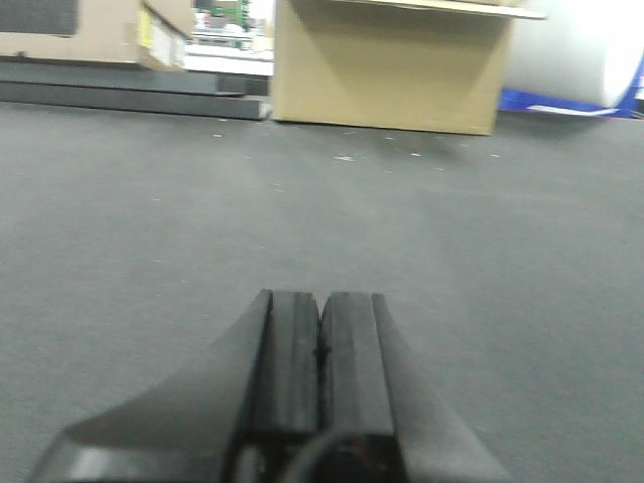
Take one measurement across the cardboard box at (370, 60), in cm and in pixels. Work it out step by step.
Physical size ≈ 44.5 cm
Opposite edges: (274, 54), (503, 69)
Size in the image = sqrt((503 - 274)^2 + (69 - 54)^2) = 229 px
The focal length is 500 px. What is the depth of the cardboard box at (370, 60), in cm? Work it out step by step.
Depth = focal length * physical size / size in the image = 500 * 44.5 / 229 = 97.2 cm
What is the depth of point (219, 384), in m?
0.078
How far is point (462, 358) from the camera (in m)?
0.337
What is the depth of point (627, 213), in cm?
63.7
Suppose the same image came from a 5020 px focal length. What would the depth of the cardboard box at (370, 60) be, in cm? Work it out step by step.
Depth = focal length * physical size / size in the image = 5020 * 44.5 / 229 = 975.5 cm
